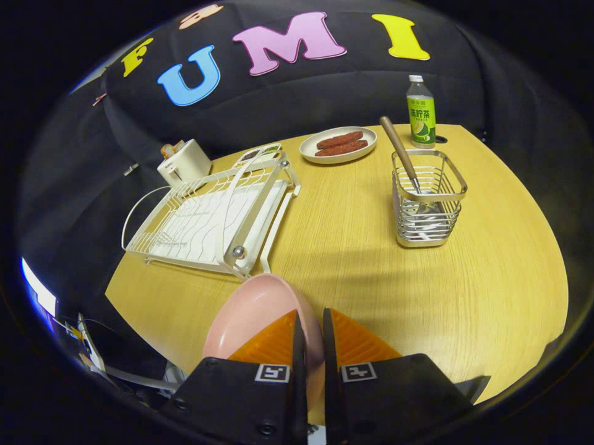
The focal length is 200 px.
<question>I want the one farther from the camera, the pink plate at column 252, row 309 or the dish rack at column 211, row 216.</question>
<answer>The dish rack.</answer>
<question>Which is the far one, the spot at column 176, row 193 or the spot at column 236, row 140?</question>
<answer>The spot at column 236, row 140.</answer>
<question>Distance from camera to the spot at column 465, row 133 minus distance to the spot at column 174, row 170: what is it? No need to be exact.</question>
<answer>About -169 millimeters.</answer>
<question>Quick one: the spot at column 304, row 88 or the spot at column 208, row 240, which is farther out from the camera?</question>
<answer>The spot at column 304, row 88.</answer>
